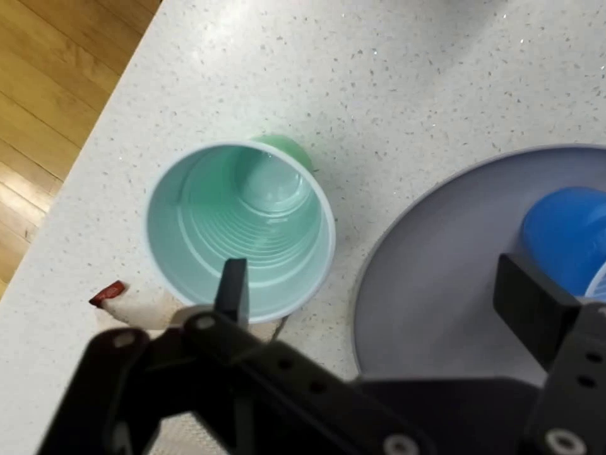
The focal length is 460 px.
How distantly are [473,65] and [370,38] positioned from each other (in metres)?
0.066

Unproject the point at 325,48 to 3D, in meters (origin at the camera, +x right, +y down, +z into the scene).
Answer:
(0.014, -0.113, 0.292)

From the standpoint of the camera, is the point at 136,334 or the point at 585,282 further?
the point at 585,282

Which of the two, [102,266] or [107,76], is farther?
[107,76]

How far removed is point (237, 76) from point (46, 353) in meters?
0.294

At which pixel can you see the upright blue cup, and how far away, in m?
(579, 239), 0.238 m

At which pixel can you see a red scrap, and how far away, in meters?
[107,293], 0.357 meters

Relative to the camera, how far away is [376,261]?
12.98 inches

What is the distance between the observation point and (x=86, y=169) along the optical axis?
33.4cm

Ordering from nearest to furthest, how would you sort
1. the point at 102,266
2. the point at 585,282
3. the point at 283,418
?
1. the point at 283,418
2. the point at 585,282
3. the point at 102,266

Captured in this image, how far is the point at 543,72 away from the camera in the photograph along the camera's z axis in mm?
288

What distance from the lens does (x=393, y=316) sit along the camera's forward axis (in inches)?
13.87

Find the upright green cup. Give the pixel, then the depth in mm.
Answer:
[250,202], 331 mm

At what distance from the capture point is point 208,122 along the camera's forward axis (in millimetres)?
315

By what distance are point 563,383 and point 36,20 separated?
1.373m

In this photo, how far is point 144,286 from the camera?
0.366m

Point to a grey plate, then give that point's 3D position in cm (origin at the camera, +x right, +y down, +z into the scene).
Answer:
(433, 303), at (9.6, 5.6, 34.7)

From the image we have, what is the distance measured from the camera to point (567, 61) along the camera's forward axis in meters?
0.285

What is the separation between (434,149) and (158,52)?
7.64 inches

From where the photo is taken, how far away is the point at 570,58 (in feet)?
0.933

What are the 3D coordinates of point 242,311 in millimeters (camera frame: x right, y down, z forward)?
(-17, 24, 131)
